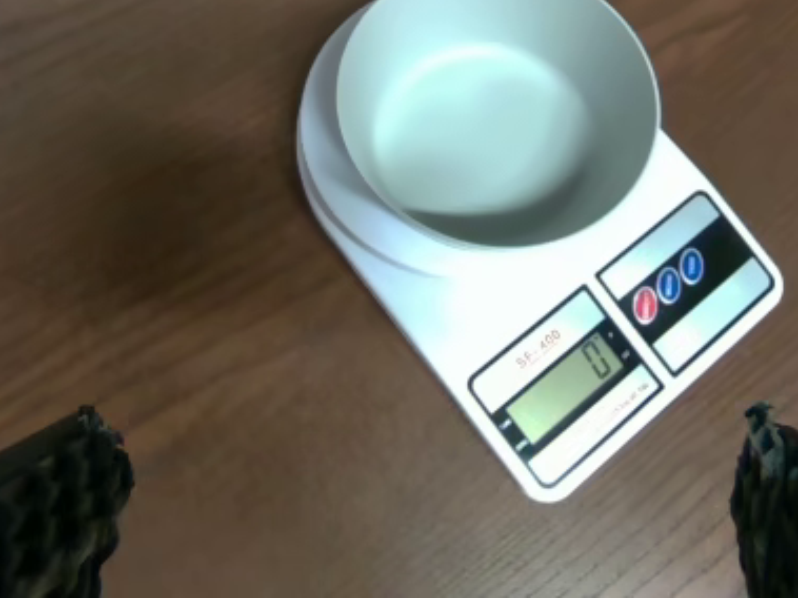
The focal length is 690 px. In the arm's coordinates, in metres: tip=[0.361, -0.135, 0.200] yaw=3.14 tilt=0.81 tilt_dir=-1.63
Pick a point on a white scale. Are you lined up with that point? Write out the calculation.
White scale: pixel (565, 342)
Where the gripper would land if it went straight down: (406, 466)
Gap right in the image ≈ 0.066 m
Gap up in the image ≈ 0.050 m
Image right, in the arm's axes = (cos(yaw), sin(yaw)) = (cos(3.14), sin(3.14)) = (-1.000, 0.002)
Image up, in the arm's axes = (-sin(yaw), cos(yaw)) = (-0.002, -1.000)
Move = gap right · image right + gap up · image up = 0.066 · (-1.000, 0.002) + 0.050 · (-0.002, -1.000) = (-0.066, -0.050) m
Target = tip + move = (0.361, -0.135) + (-0.066, -0.050) = (0.295, -0.185) m
Length of the move = √((-0.066)² + (-0.050)²) = 0.083 m
Lined up (within 0.02 m)? 0.083 ≥ 0.02, so no
